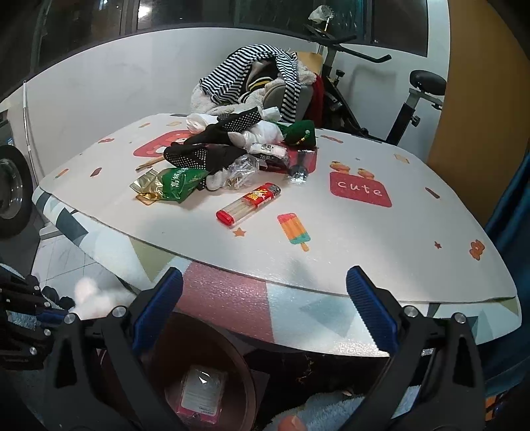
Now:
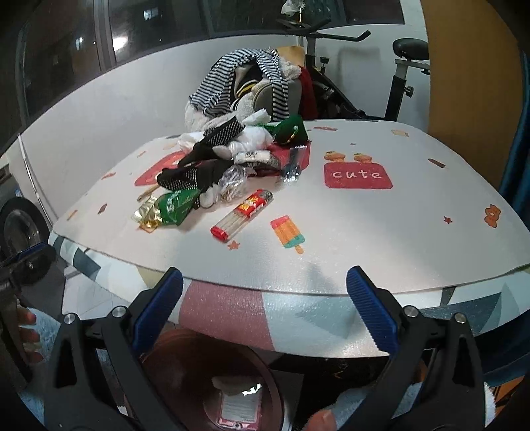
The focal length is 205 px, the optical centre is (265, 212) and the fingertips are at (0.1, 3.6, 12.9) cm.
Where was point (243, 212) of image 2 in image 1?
[251, 202]
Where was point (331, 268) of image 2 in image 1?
[334, 269]
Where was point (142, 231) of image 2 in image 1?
[139, 202]
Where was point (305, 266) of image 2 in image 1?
[310, 263]
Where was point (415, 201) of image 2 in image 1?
[410, 223]
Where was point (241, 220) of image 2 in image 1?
[248, 209]
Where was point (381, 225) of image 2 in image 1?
[379, 238]
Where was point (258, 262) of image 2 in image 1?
[264, 253]
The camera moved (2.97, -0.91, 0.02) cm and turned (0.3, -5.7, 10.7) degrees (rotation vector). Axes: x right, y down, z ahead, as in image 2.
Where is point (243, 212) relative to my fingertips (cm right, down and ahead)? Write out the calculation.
Match in image 1: (251, 202)
Lens distortion: small
With the camera's turn undone = (251, 202) rotated by (-0.3, 5.7, -10.7) degrees = (270, 204)
Disparity in x = 270 - 243 = 27 px
Pixels from centre = 270 - 265 = 5 px
Depth = (focal length × move right - pixels from centre × move ahead) / disparity = (205 × 2.97 - 5 × 0.02) / 27 = (608.85 - 0.1) / 27 = 608.75 / 27 = 22.5 cm
Right of the camera = (x - centre x) × depth / focal length = (243 - 265) × 22.5 / 205 = -2.4 cm
Down from the camera = (y - centre y) × depth / focal length = (212 - 212) × 22.5 / 205 = 0.0 cm
Offset = (right, down, depth) - fingertips = (-2.4, 0.0, 22.5) - (0.1, 3.6, 12.9) = (-2.5, -3.6, 9.6) cm
Between the fingers? no
